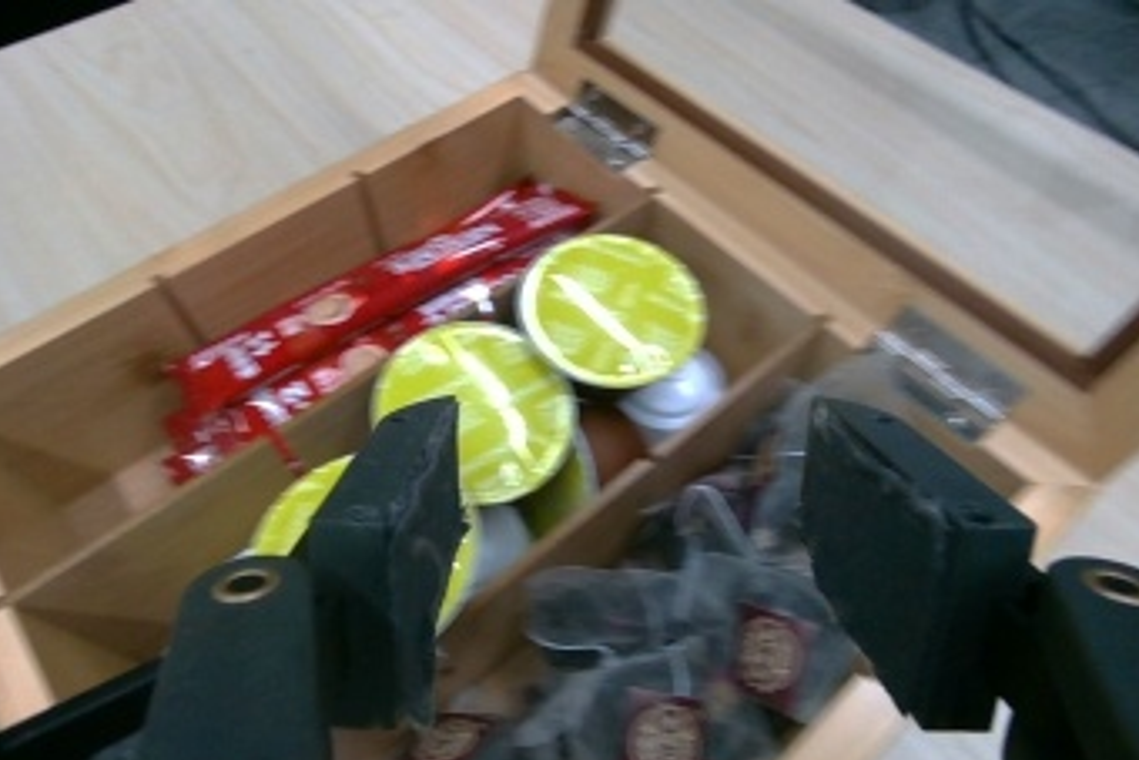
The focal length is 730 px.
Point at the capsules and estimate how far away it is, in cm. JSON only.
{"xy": [614, 309], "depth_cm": 20.9}
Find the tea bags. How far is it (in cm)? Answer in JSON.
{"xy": [681, 671], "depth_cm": 16.2}
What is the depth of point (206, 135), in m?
0.363
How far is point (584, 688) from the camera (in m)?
0.159
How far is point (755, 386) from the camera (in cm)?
20.0
